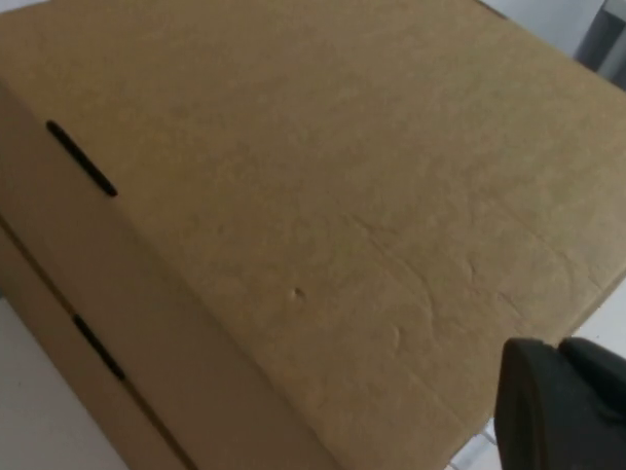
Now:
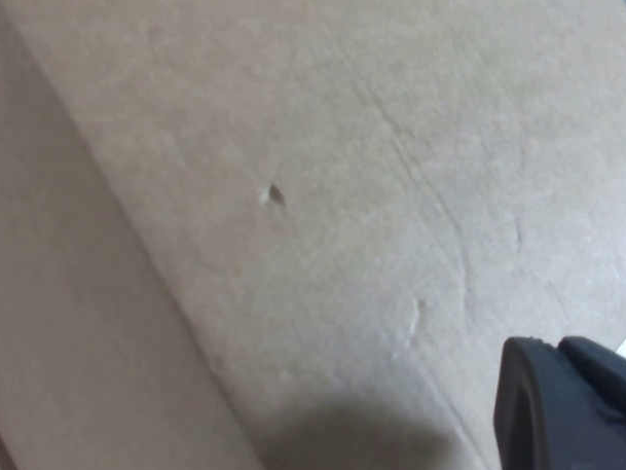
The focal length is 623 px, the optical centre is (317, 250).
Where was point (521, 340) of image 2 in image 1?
on the gripper
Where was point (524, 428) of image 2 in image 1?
on the gripper
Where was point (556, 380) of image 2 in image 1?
on the gripper
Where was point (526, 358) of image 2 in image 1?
on the gripper
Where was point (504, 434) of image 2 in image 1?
on the gripper
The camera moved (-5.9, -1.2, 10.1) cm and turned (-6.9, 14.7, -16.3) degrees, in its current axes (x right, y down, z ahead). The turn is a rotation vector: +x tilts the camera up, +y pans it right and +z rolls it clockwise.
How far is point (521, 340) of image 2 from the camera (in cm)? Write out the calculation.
In image 1: it moves with the camera, so can't triangulate
Depth by eye ≈ 11.4 cm
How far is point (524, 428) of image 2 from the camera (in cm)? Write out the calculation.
In image 1: it moves with the camera, so can't triangulate
Depth by eye ≈ 10.1 cm
